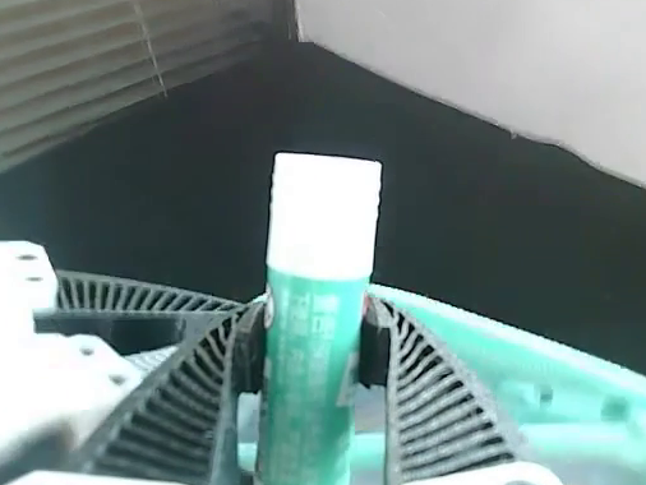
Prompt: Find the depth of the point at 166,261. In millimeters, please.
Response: 517 millimeters

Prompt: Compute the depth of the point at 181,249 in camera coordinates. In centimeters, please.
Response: 52.5 centimeters

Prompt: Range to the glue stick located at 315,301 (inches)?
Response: 4.7 inches

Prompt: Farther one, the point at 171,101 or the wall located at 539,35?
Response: the point at 171,101

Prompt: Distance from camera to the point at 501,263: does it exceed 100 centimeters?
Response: no

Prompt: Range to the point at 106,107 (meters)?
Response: 0.702 meters

